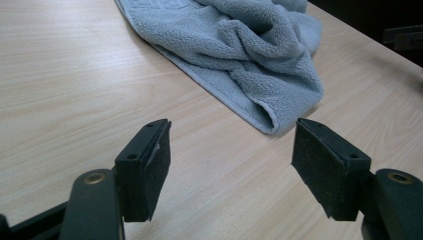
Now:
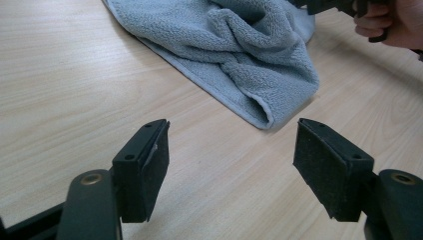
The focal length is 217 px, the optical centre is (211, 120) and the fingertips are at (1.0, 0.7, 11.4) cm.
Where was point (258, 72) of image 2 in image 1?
[264, 80]
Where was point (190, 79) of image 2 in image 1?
[199, 84]
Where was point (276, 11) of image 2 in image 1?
[283, 23]
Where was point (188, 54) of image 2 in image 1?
[198, 61]
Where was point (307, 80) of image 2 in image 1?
[312, 89]
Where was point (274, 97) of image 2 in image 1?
[280, 104]
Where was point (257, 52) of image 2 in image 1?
[264, 61]
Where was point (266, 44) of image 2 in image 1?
[273, 54]
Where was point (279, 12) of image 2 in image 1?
[286, 24]
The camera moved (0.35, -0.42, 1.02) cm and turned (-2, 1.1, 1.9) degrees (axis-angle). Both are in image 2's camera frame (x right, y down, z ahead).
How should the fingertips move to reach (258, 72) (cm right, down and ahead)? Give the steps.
Same point in image 1: (264, 80)
Lens distortion: small
Without the rotation = (264, 80) rotated by (2, -1.1, -1.9) degrees = (258, 71)
Shift in y = 71 − 72 = -1 px, too small to triangulate
Depth by eye ≈ 22.0 cm
Right of the camera = (x − centre x) × depth ÷ focal length = (258 − 211) × 22.0 ÷ 217 = 4.8 cm
Down from the camera = (y − centre y) × depth ÷ focal length = (72 − 120) × 22.0 ÷ 217 = -4.9 cm
Offset = (right, down, depth) − fingertips = (4.8, -4.9, 22.0) − (1.0, 0.7, 11.4) = (3.8, -5.6, 10.6) cm
Between the fingers? no
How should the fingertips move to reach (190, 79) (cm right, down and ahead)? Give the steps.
Same point in image 1: (199, 84)
Lens distortion: small
Without the rotation = (199, 84) rotated by (2, -1.1, -1.9) degrees = (193, 77)
Shift in x = 193 − 190 = 3 px, too small to triangulate
Depth by eye ≈ 21.9 cm
Right of the camera = (x − centre x) × depth ÷ focal length = (190 − 211) × 21.9 ÷ 217 = -2.1 cm
Down from the camera = (y − centre y) × depth ÷ focal length = (79 − 120) × 21.9 ÷ 217 = -4.1 cm
Offset = (right, down, depth) − fingertips = (-2.1, -4.1, 21.9) − (1.0, 0.7, 11.4) = (-3.1, -4.8, 10.5) cm
Between the fingers? no
